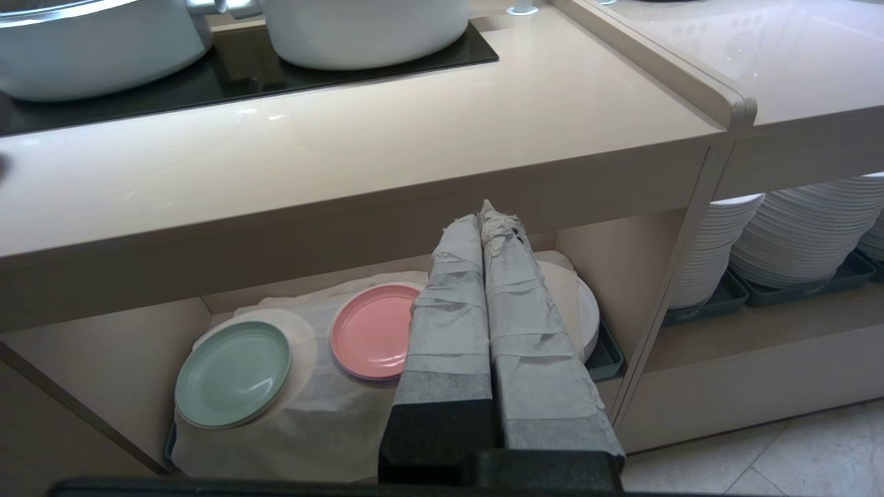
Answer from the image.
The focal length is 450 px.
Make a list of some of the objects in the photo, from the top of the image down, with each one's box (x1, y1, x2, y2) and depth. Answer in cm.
1. silver cooking pot: [0, 0, 226, 101], 57.0 cm
2. silver cooking pot: [227, 0, 470, 70], 59.3 cm
3. black cooktop: [0, 25, 499, 136], 69.8 cm
4. dark gray tray: [734, 251, 875, 306], 89.6 cm
5. dark gray tray: [662, 269, 749, 327], 88.2 cm
6. white cloth: [173, 271, 427, 483], 72.1 cm
7. white plate: [577, 277, 600, 360], 80.7 cm
8. pink plate: [330, 283, 421, 380], 79.9 cm
9. dark gray tray: [585, 318, 624, 382], 78.1 cm
10. green plate: [175, 322, 291, 428], 76.4 cm

